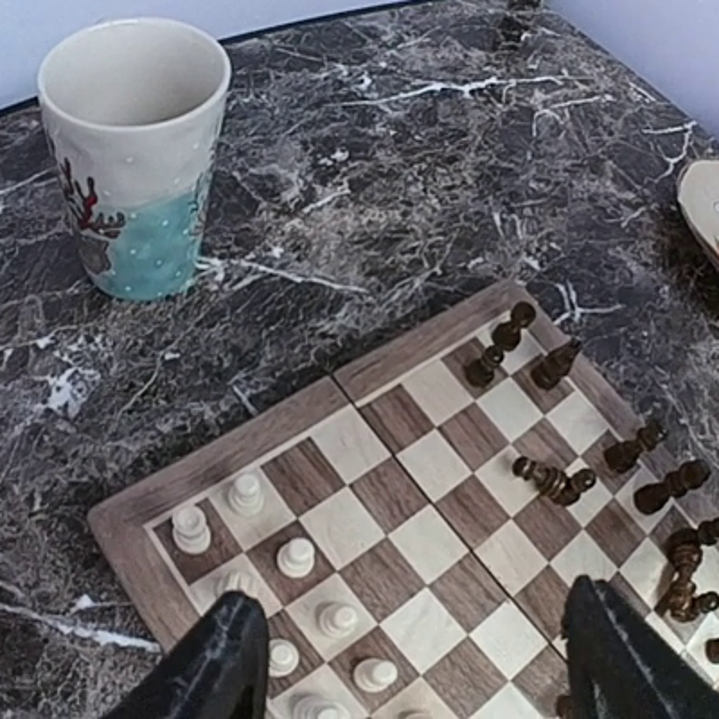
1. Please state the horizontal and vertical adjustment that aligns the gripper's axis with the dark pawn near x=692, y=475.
Go 5.7 inches right and 4.5 inches down.
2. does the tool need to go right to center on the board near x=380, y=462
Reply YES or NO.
NO.
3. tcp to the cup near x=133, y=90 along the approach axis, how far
Roughly 9.9 inches.
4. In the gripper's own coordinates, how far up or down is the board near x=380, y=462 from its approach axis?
Move the gripper 4.3 inches down.
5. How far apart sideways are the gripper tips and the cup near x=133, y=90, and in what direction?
5.8 inches left, approximately.
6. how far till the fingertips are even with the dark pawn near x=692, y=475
6.2 inches along the approach axis.
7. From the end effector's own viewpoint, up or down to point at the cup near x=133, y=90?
It's up.
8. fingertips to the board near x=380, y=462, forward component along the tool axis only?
The board near x=380, y=462: 6.8 inches.
